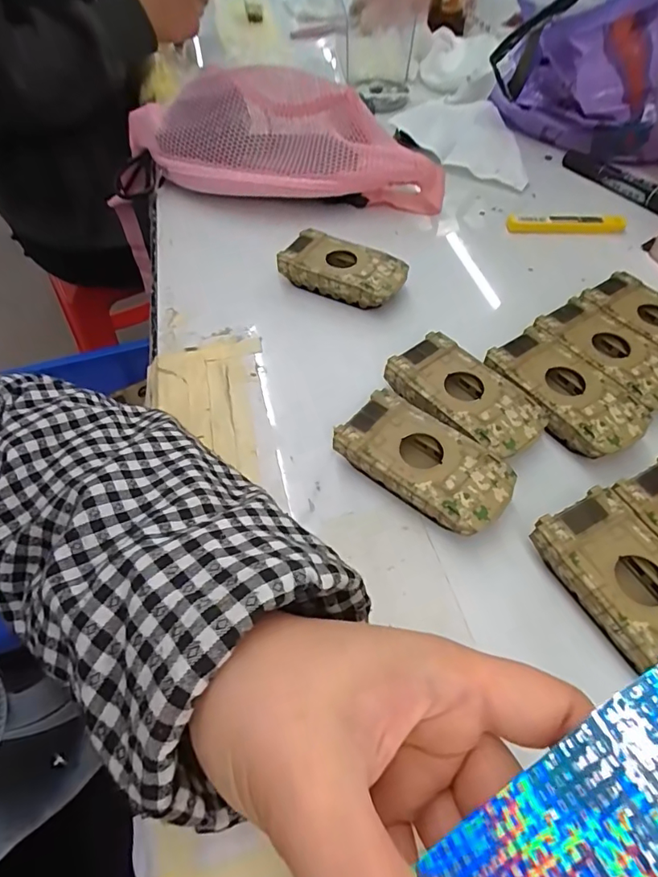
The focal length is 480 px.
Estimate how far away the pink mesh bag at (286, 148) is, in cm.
44.4
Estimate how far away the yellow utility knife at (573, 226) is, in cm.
43.5
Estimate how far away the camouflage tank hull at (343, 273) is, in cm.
38.2
